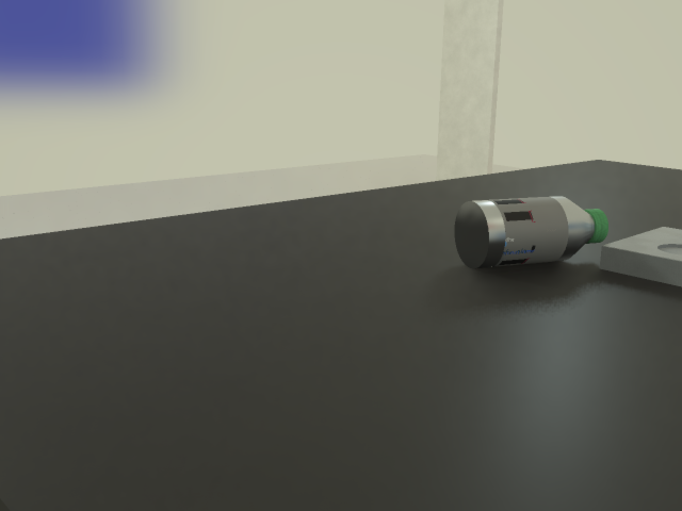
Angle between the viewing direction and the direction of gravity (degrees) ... 76°
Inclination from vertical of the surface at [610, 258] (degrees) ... 0°
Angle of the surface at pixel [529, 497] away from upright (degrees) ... 90°
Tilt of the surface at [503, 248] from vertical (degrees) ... 13°
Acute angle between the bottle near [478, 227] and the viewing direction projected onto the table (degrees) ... 69°
